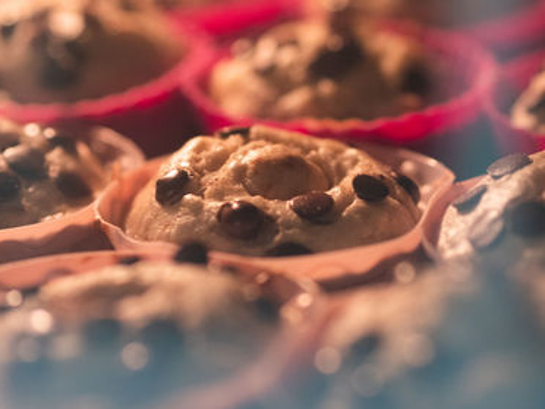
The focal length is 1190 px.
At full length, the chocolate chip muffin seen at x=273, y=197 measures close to 5 cm.
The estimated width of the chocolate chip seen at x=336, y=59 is 1 cm.
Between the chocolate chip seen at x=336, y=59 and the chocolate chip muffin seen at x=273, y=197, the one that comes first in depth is the chocolate chip muffin.
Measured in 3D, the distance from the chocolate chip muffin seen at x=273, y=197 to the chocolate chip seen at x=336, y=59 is 8 cm.
